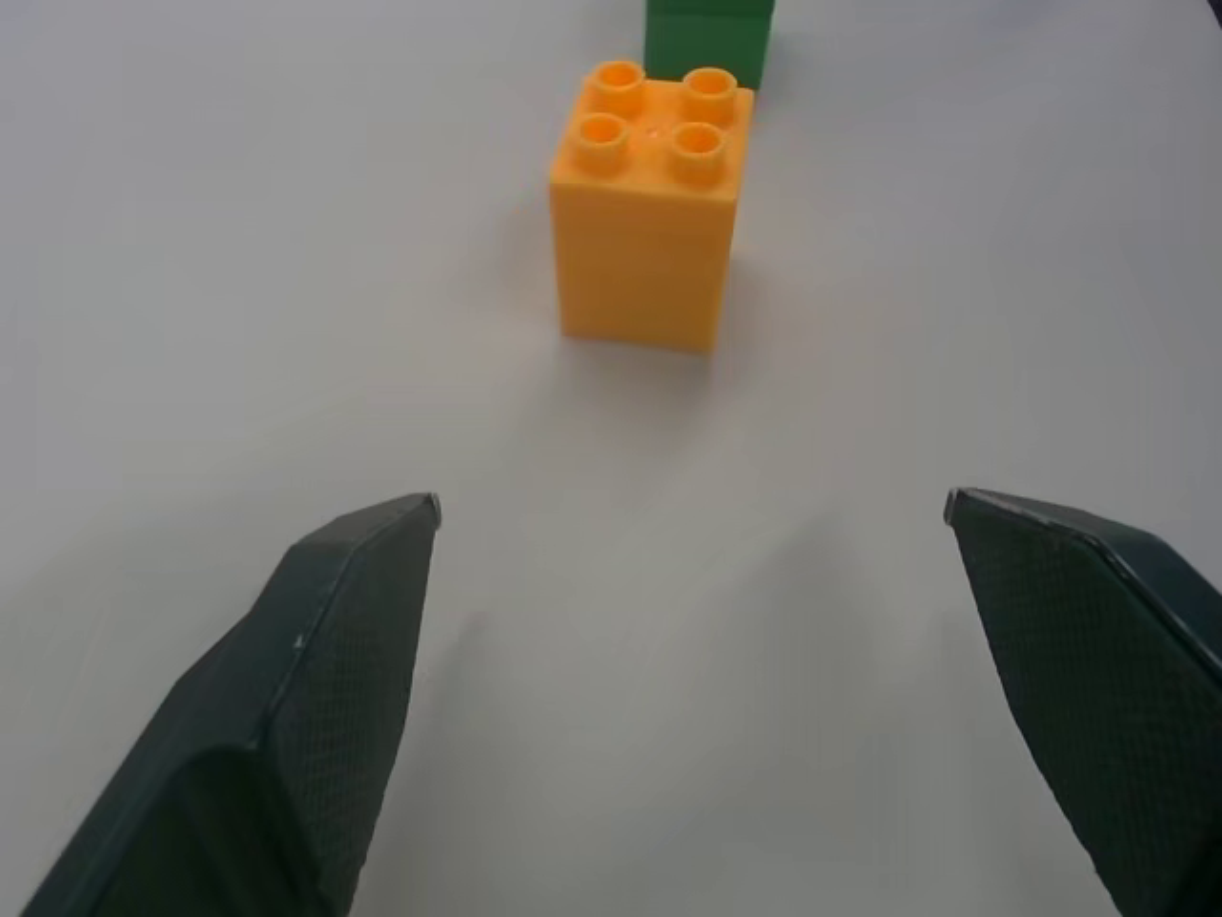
Could you tell me the width of the yellow-orange cube?
3.1 cm.
How long does the yellow-orange cube measure from end to end?
4.8 cm.
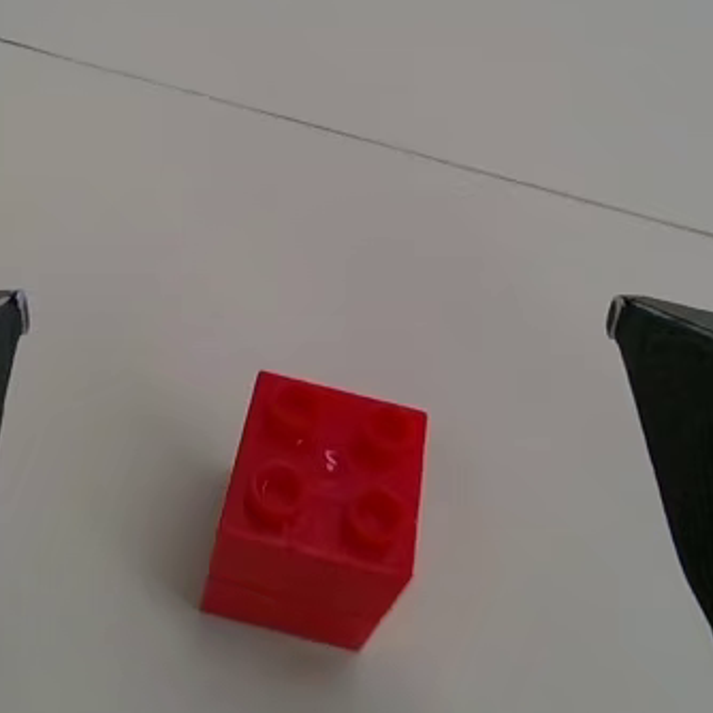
Could you tell me the width of the red cube?
3.0 cm.
How long does the red cube measure from end to end?
4.3 cm.
